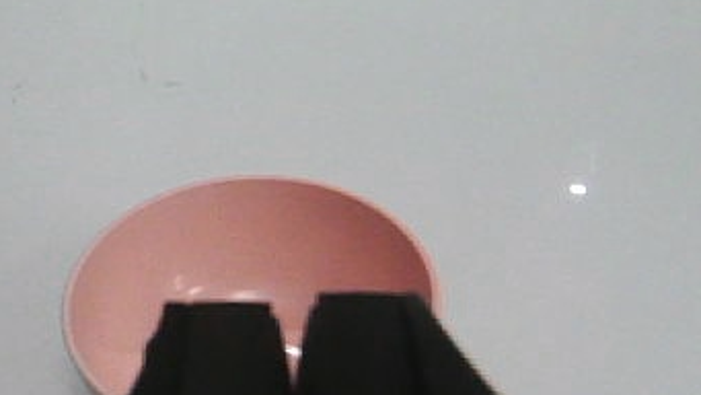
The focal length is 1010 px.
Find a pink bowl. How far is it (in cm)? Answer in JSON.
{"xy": [260, 239], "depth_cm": 42.2}
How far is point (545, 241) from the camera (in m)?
0.472
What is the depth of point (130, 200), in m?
0.506
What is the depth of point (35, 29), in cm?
66.2
